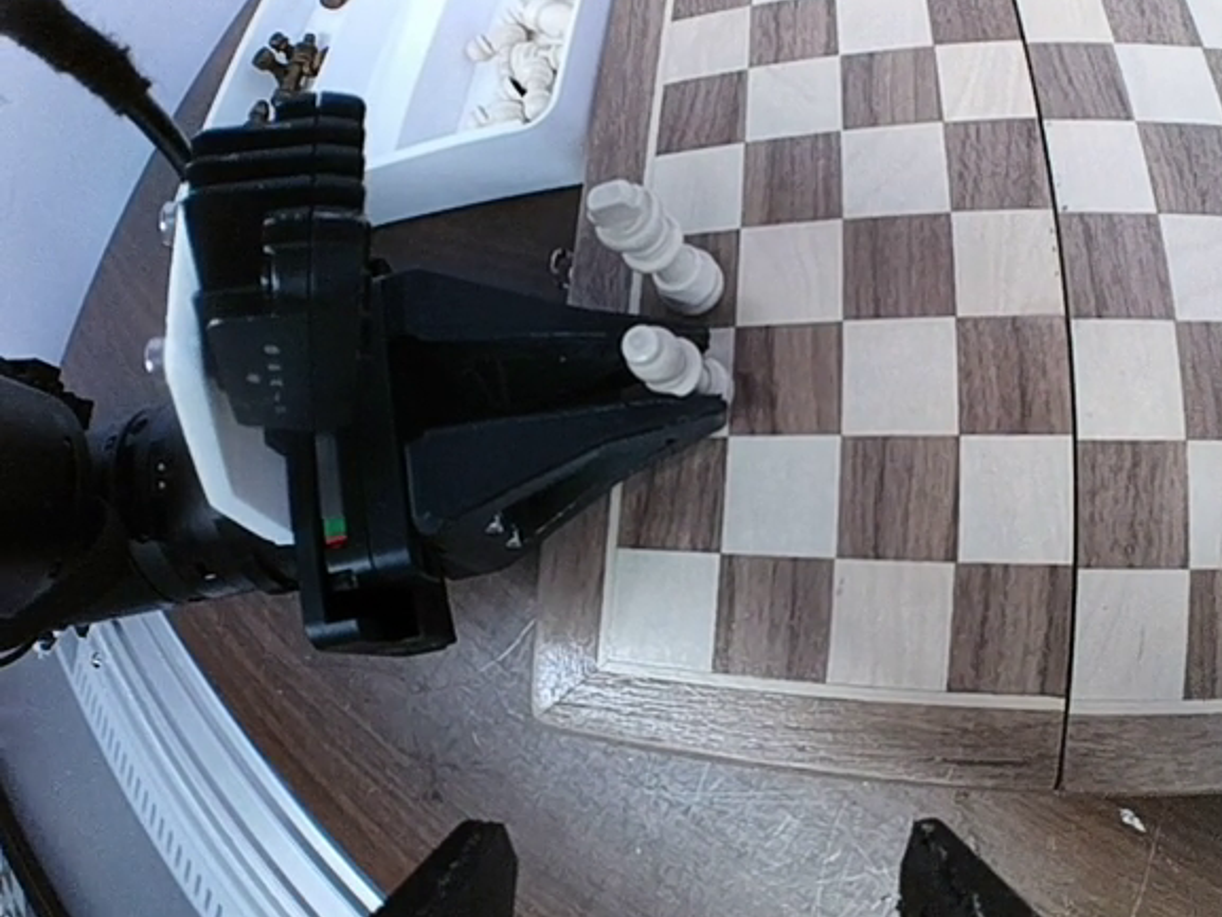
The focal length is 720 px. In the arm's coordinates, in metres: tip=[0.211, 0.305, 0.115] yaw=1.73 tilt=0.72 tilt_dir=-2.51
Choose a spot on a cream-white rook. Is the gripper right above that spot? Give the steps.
Cream-white rook: at (627, 219)
Where the gripper would land: (820, 766)
Offset right in the picture: about -0.026 m
Offset up in the picture: about 0.123 m
Picture right, in the arm's axes = (cos(yaw), sin(yaw)) = (cos(1.73), sin(1.73)) = (-0.159, 0.987)
Picture up, in the arm's axes = (-sin(yaw), cos(yaw)) = (-0.987, -0.159)
Move = offset right * picture right + offset up * picture up = -0.026 * (-0.159, 0.987) + 0.123 * (-0.987, -0.159) = (-0.117, -0.045) m
Goal = tip + move = (0.211, 0.305) + (-0.117, -0.045) = (0.094, 0.260) m
Distance to move = sqrt((-0.117)^2 + (-0.045)^2) = 0.125 m
Lined up (within 0.02 m)? 0.125 >= 0.02, so no
